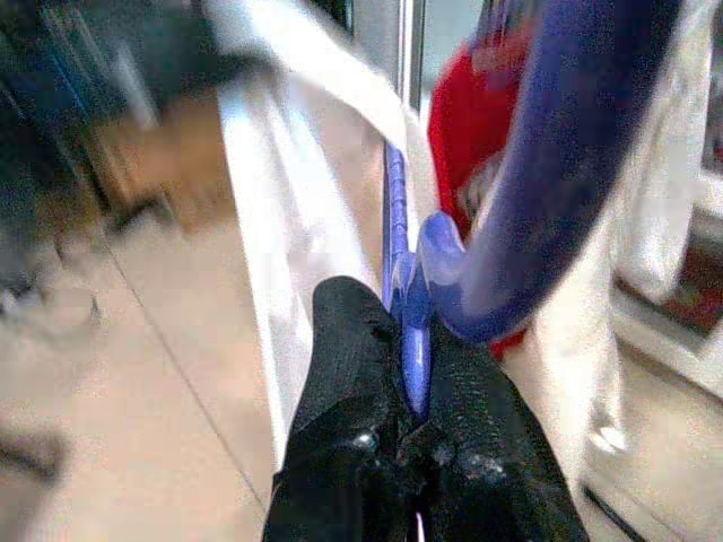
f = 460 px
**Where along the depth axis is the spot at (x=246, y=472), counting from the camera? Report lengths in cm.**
~88.1 cm

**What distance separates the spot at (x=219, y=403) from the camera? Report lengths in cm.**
~99.5 cm

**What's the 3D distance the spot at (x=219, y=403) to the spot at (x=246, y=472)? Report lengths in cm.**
~17.5 cm

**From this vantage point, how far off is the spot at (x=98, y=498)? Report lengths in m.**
~0.865 m

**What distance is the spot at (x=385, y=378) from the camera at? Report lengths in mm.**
~64 mm

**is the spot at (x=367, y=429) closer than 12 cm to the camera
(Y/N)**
Y

